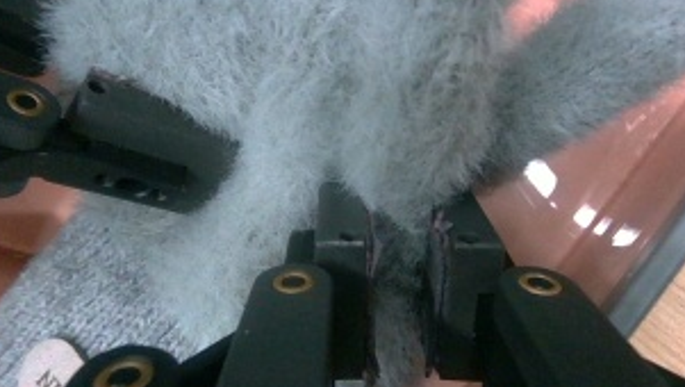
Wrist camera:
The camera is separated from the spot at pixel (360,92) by 3.4 inches.
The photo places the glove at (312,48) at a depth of 3.3 inches.
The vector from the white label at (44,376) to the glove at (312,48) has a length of 3.7 inches.
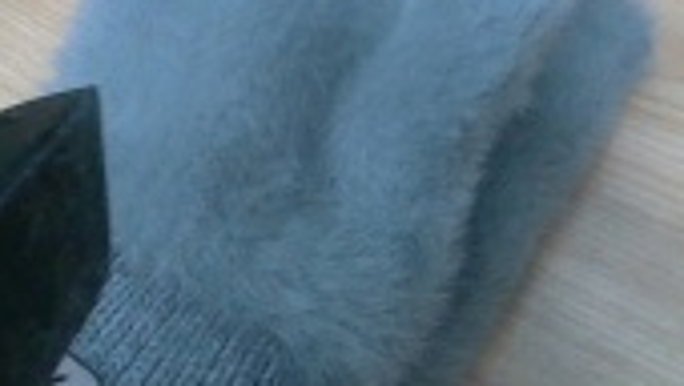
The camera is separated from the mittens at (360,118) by 6.8 inches.
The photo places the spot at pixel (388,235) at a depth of 6.6 inches.
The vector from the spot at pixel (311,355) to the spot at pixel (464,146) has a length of 1.9 inches.
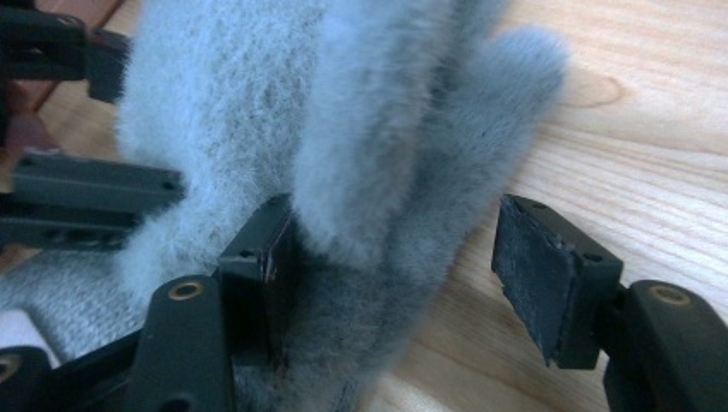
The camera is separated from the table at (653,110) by 4.5 inches.
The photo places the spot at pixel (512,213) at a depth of 3.4 inches.
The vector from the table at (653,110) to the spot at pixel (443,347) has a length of 3.9 inches.
